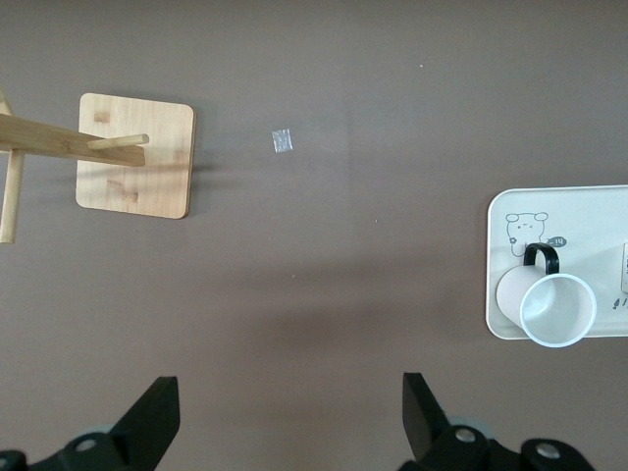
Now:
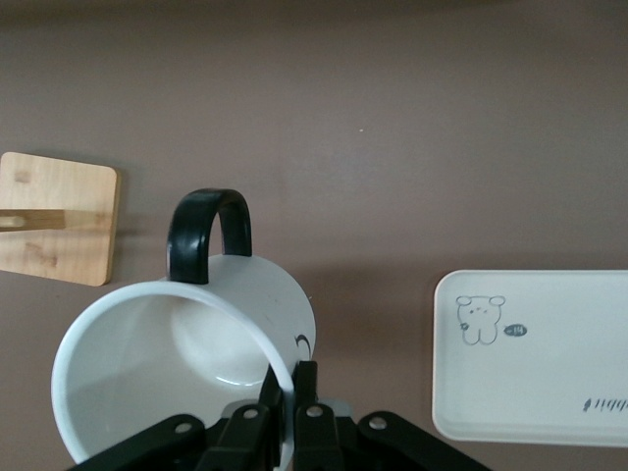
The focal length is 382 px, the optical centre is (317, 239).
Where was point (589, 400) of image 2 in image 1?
[617, 300]
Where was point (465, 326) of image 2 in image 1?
[513, 240]
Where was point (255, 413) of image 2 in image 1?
on the gripper
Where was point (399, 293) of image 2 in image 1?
[456, 213]
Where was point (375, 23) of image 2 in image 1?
out of view
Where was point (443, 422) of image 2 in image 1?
[495, 326]
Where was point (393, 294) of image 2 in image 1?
[451, 214]
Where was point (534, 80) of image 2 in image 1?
[575, 16]
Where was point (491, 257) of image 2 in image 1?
[535, 178]
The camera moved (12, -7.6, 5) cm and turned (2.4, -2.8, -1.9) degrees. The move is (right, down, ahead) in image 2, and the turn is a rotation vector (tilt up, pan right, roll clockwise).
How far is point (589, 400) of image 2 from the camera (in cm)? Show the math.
In image 1: (617, 300)
Lens distortion: small
Without the rotation = (617, 300) rotated by (-2.4, 2.8, 1.9) degrees = (649, 330)
Disparity in y = 330 − 400 = -70 px
Pixels from centre = 330 − 239 = 91 px
Depth = (focal length × move down − pixels from centre × move ahead) ÷ disparity = (382 × (-7.6) − 91 × 5) ÷ (-70) = (-2903.2 − 455) ÷ (-70) = -3358.2 ÷ (-70) = 48.0 cm
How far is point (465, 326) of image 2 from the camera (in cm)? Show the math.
In image 1: (513, 240)
Lens distortion: small
Without the rotation = (513, 240) rotated by (-2.4, 2.8, 1.9) degrees = (537, 263)
Disparity in x = 537 − 465 = 72 px
Pixels from centre = 537 − 317 = 220 px
Depth = (focal length × move right − pixels from centre × move ahead) ÷ disparity = (382 × 12 − 220 × 5) ÷ 72 = (4584 − 1100) ÷ 72 = 3484 ÷ 72 = 48.4 cm
